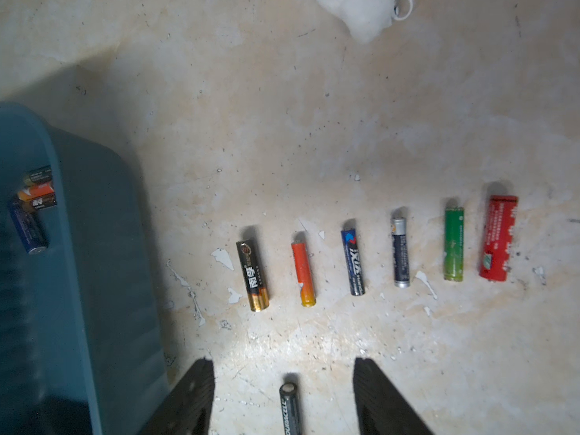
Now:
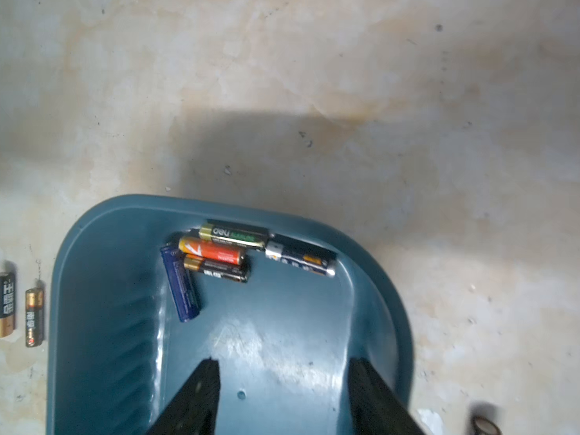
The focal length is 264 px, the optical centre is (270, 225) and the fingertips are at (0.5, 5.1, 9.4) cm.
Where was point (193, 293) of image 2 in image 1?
[36, 229]
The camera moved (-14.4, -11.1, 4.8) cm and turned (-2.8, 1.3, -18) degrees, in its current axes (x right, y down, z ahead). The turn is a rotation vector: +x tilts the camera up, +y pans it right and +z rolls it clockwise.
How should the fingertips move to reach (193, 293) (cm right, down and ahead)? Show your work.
Same point in image 1: (36, 229)
Lens distortion: small
Corrected for the turn = (36, 229) rotated by (2.8, -1.3, 18) degrees = (36, 141)
Disparity in x = 36 - 193 = -157 px
Pixels from centre = 36 - 270 = -234 px
Depth = (focal length × move right - pixels from centre × move ahead) / disparity = (264 × (-14.4) - (-234) × 4.8) / (-157) = (-3801.6 - (-1123.2)) / (-157) = -2678.4 / (-157) = 17.1 cm
Right of the camera ≈ -5.0 cm
Down from the camera ≈ 4.1 cm
Offset = (right, down, depth) - fingertips = (-5.0, 4.1, 17.1) - (0.5, 5.1, 9.4) = (-5.5, -1.0, 7.7) cm
Would the fingertips close on that exact spot? no
